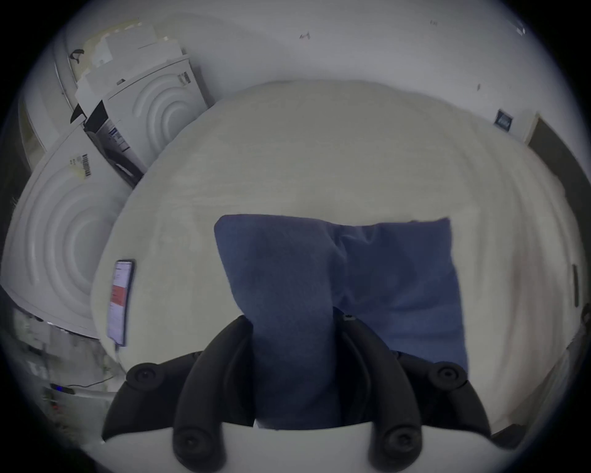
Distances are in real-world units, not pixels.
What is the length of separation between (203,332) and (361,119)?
1.652 ft

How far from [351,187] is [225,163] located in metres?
0.240

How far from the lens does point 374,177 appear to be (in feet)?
0.781

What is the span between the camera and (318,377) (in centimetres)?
8.0

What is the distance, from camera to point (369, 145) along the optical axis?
10.97 inches

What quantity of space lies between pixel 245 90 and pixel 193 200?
0.791 meters

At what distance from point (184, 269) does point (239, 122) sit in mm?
414

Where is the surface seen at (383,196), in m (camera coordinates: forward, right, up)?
(0.219, 0.121, 0.057)

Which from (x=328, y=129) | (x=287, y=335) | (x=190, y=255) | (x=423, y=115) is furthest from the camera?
(x=423, y=115)

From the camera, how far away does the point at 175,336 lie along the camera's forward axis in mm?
165

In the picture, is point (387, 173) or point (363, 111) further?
point (363, 111)

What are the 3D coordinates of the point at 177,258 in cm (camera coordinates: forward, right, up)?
(22.0, -17.4, -3.2)

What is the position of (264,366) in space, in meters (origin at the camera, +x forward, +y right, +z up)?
(0.083, -0.018, -0.075)

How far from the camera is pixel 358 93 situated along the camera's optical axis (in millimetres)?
457

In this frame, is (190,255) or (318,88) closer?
(190,255)

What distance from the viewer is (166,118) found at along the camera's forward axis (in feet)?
1.653

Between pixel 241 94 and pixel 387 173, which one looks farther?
pixel 241 94

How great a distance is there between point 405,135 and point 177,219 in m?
0.487

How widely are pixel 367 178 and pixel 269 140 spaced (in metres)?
0.213

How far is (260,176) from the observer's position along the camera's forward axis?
10.61 inches

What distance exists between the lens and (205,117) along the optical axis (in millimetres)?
515

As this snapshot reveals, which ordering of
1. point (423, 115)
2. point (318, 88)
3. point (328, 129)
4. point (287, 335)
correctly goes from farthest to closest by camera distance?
point (318, 88) > point (423, 115) > point (328, 129) > point (287, 335)

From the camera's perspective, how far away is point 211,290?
0.624ft
